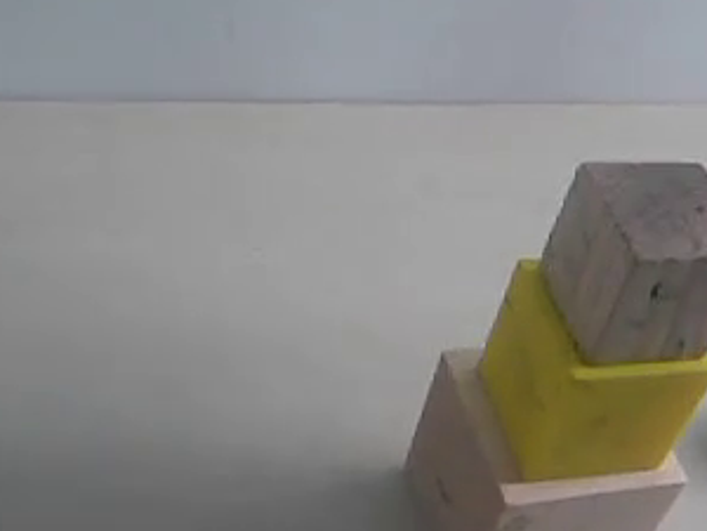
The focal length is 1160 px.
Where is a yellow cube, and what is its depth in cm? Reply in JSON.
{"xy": [578, 421], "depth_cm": 41.0}
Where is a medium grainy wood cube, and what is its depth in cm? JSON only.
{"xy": [651, 260], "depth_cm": 36.5}
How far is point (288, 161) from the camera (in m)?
0.649
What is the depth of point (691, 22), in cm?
74.4
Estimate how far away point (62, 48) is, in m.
0.613
